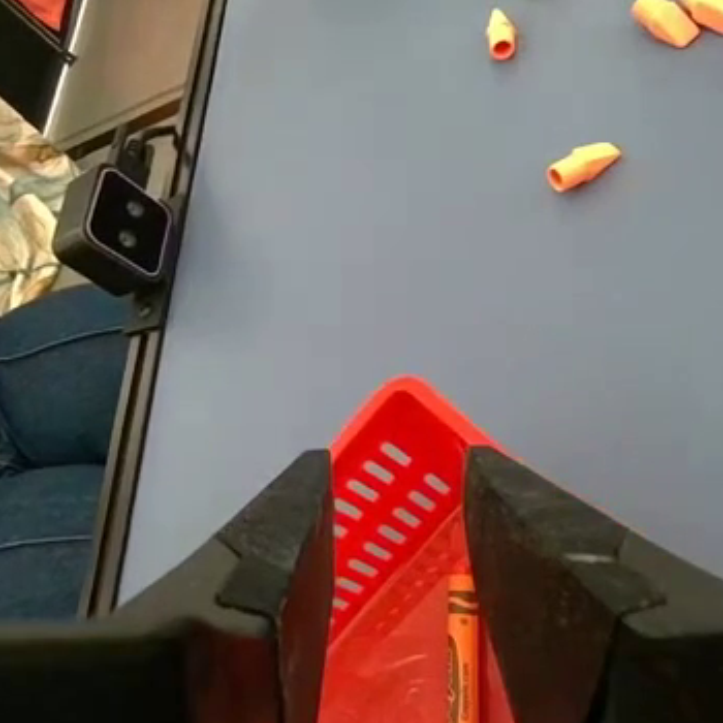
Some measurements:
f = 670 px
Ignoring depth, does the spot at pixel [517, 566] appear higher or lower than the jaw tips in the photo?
lower
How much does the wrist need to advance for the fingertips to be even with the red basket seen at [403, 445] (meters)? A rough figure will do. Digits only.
0.08
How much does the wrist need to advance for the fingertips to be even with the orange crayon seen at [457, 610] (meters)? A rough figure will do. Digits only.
0.06
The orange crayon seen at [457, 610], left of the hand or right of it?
right
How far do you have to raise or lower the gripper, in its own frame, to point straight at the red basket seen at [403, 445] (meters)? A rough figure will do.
down: 0.03
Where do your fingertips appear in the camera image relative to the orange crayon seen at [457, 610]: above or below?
above
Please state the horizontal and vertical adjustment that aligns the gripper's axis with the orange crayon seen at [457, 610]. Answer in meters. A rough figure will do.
right: 0.02, down: 0.08
